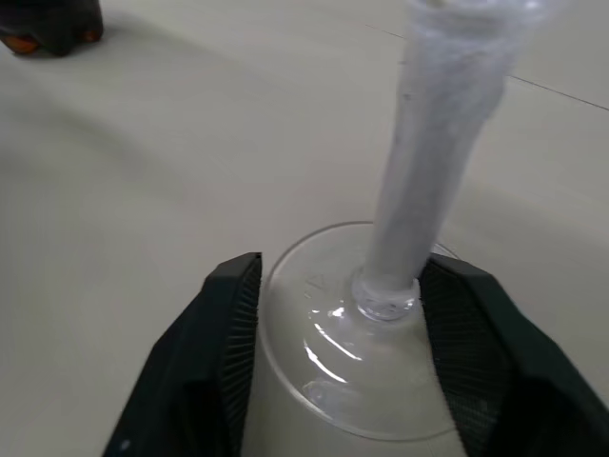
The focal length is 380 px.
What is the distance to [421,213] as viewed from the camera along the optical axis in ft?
0.225

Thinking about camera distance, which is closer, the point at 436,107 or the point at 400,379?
the point at 436,107

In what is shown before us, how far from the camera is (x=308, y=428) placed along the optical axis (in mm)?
82

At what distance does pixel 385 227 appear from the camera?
75 millimetres

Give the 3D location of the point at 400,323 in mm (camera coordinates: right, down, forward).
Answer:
(25, 24, 95)

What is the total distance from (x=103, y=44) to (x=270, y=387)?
0.227 meters

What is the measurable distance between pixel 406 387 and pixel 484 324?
32 mm

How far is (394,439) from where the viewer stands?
3.19 inches

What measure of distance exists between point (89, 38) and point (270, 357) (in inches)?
8.87

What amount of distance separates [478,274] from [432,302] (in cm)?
1.3

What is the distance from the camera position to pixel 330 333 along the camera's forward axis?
0.096 m

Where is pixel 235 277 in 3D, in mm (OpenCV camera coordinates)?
(-13, 10, 76)

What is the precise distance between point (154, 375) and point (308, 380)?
40mm

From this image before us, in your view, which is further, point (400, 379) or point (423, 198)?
point (400, 379)

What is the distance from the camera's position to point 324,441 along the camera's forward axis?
8.1 centimetres

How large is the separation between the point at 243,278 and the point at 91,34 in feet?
0.719

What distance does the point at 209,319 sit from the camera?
0.218ft

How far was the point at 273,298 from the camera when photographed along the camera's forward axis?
0.337 feet

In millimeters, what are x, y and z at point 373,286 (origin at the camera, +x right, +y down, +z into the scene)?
(18, 14, 93)

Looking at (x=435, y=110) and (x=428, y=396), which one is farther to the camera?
(x=428, y=396)

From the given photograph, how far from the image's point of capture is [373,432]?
82 mm
